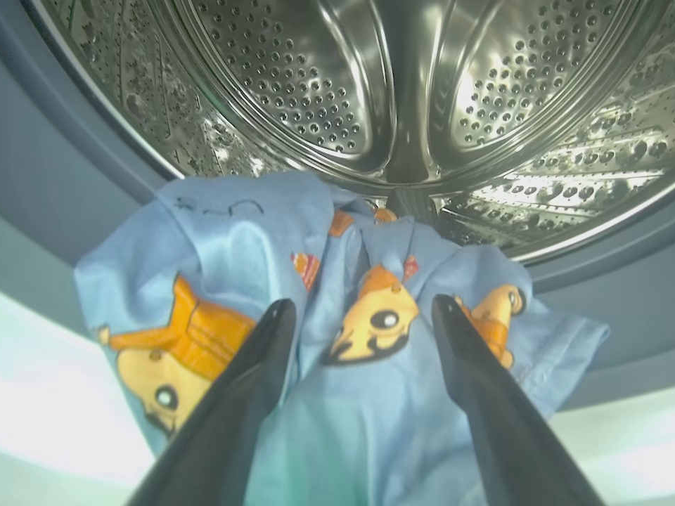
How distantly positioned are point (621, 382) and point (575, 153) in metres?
0.312

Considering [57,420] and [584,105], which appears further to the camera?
[584,105]

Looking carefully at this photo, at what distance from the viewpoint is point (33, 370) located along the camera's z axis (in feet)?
0.427

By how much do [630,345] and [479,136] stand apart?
32.9 centimetres

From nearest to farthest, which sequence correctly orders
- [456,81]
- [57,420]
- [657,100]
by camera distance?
[57,420], [657,100], [456,81]

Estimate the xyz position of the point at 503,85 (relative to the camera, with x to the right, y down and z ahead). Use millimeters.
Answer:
(183, -186, 362)

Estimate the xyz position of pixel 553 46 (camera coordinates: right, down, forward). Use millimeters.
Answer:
(220, -213, 325)

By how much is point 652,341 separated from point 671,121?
278mm

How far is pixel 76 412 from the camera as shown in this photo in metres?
0.142

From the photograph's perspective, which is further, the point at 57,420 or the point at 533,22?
the point at 533,22

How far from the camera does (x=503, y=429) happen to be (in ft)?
0.208

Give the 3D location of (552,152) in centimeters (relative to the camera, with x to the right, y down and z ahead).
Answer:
(23.7, -11.2, 35.8)

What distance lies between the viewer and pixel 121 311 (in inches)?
4.21

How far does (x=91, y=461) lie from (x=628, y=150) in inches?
17.83

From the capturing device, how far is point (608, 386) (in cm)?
11.6

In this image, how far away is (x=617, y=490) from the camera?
6.20 inches

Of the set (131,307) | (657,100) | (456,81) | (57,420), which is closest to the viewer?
(131,307)

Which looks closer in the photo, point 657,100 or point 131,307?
point 131,307

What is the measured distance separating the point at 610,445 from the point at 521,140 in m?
0.329

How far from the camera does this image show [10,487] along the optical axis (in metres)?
0.144

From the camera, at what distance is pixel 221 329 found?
0.113 meters

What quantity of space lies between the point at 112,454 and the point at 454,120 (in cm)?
41.2

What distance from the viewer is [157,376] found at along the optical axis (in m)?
0.111
